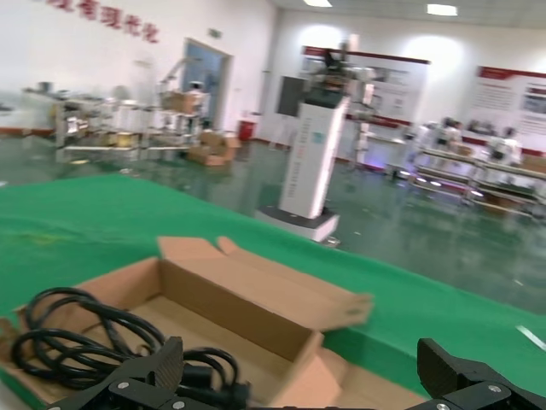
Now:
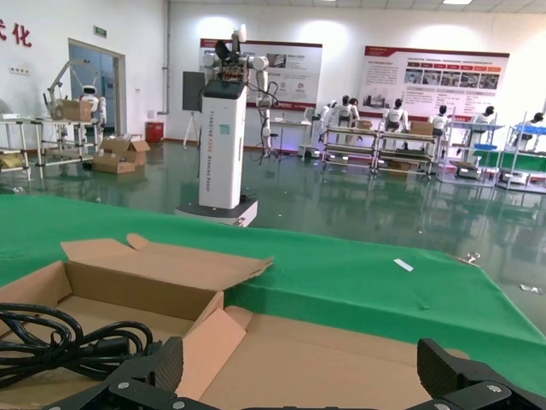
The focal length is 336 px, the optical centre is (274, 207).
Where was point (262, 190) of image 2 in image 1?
[341, 203]
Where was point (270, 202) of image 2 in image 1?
[347, 217]
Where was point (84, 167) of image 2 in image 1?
[179, 155]
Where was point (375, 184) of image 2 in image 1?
[466, 217]
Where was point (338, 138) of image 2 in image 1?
[432, 162]
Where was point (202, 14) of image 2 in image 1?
[310, 23]
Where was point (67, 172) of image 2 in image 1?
[164, 157]
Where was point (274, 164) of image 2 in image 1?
[357, 178]
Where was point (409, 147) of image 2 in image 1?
[516, 183]
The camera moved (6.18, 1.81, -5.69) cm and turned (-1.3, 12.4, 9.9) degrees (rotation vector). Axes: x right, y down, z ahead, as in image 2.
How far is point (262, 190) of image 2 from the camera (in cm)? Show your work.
Same point in image 1: (341, 203)
Lens distortion: small
Without the rotation = (341, 203) rotated by (1.3, -12.4, -9.9) degrees = (265, 190)
Disparity in x = 265 - 262 = 3 px, too small to triangulate
Depth ≈ 436.7 cm
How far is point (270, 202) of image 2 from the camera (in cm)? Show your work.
Same point in image 1: (347, 217)
Lens distortion: small
Without the rotation = (347, 217) rotated by (1.3, -12.4, -9.9) degrees = (273, 203)
Disparity in x = 273 - 270 = 3 px, too small to triangulate
Depth ≈ 387.2 cm
